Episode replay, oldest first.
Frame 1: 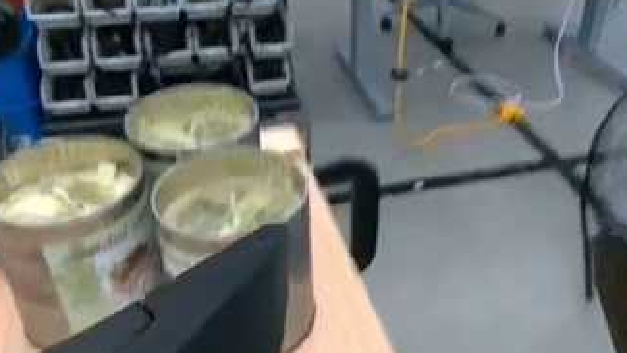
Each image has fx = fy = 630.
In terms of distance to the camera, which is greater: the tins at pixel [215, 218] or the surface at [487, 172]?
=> It's the surface at [487, 172].
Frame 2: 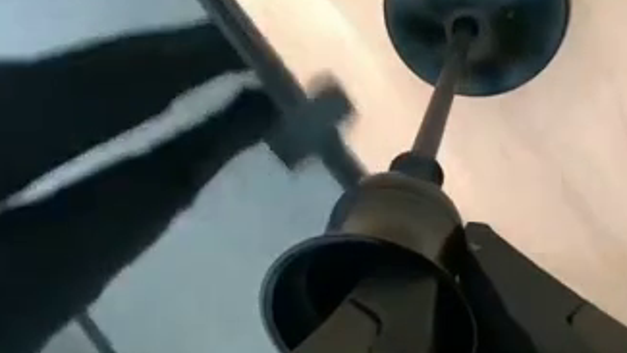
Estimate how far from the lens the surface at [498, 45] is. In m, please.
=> I'd say 0.19 meters.
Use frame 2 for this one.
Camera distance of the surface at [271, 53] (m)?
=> It's roughly 0.35 meters from the lens.
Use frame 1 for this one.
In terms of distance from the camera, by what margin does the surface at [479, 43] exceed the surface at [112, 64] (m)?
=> 0.91 meters farther.
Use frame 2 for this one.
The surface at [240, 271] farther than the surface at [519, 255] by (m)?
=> Approximately 1.54 meters.
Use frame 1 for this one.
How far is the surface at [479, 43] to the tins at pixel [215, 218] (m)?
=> Approximately 3.08 meters.
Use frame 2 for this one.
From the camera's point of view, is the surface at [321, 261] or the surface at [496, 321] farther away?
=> The surface at [321, 261] lies farther out.
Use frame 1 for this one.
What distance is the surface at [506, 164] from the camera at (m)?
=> Roughly 2.25 meters from the viewpoint.
